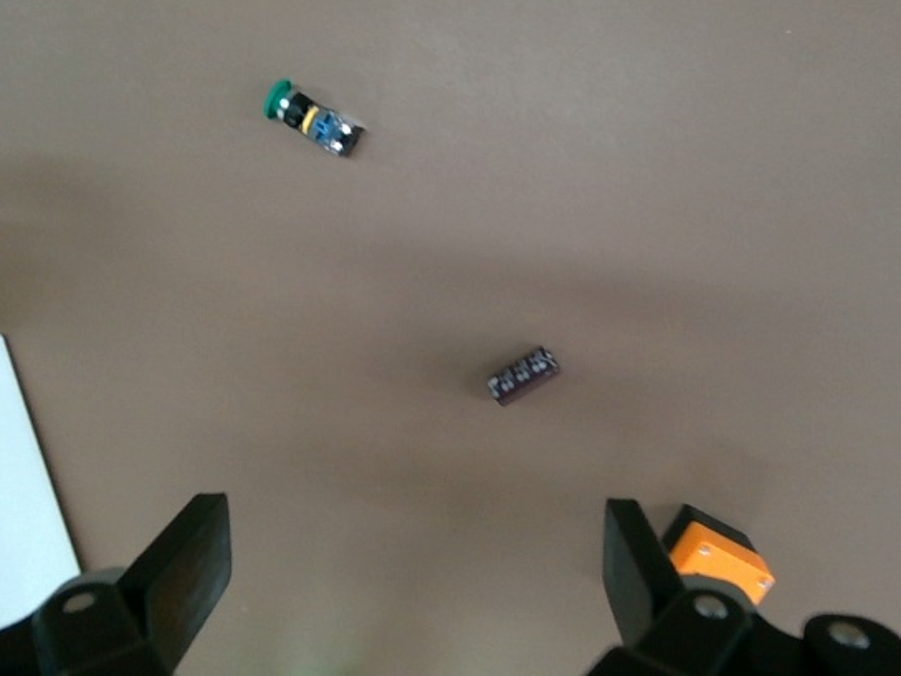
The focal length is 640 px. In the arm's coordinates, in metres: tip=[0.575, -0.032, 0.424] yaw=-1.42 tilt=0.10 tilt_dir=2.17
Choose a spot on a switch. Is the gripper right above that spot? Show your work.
Switch: pixel (309, 119)
Going straight down, the gripper lands at: (491, 272)
Offset right in the image ≈ -0.150 m
Offset up in the image ≈ 0.136 m
Image right, in the arm's axes = (cos(yaw), sin(yaw)) = (cos(-1.42), sin(-1.42)) = (0.150, -0.989)
Image up, in the arm's axes = (-sin(yaw), cos(yaw)) = (0.989, 0.150)
Move = offset right * image right + offset up * image up = -0.150 * (0.150, -0.989) + 0.136 * (0.989, 0.150) = (0.112, 0.169) m
Target = tip + move = (0.575, -0.032) + (0.112, 0.169) = (0.687, 0.137) m
Distance to move = sqrt(0.112^2 + 0.169^2) = 0.203 m
Lined up (within 0.02 m)? 0.203 >= 0.02, so no
